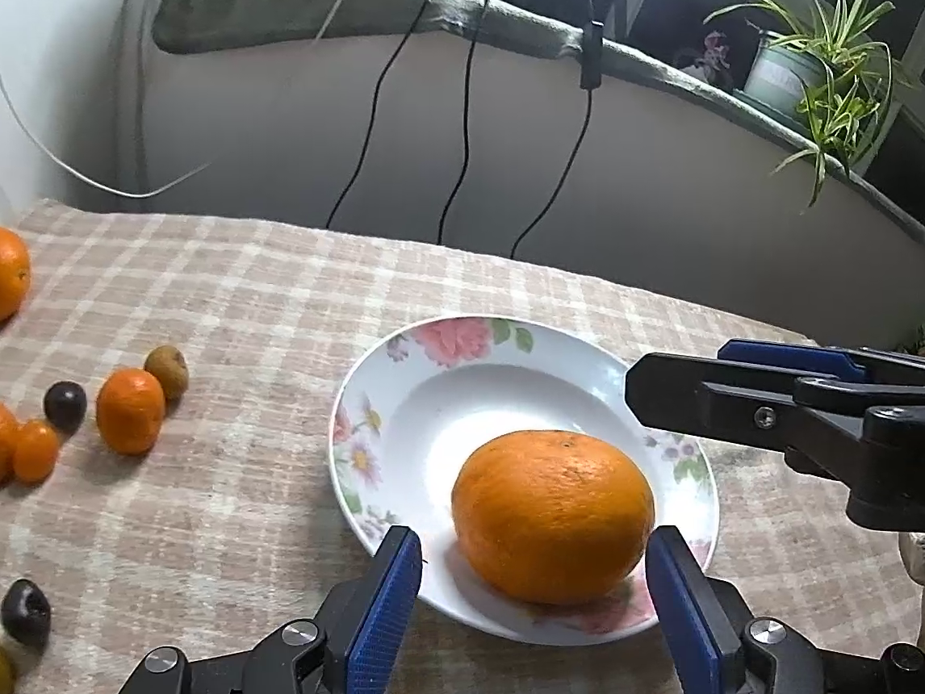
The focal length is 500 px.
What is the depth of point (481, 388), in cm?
25.8
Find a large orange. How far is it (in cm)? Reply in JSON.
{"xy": [554, 514], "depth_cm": 15.1}
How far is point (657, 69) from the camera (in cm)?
39.8
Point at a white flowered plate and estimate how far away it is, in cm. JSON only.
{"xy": [443, 386], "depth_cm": 24.5}
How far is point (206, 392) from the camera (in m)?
0.21
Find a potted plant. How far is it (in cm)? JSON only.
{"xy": [833, 70], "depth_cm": 39.2}
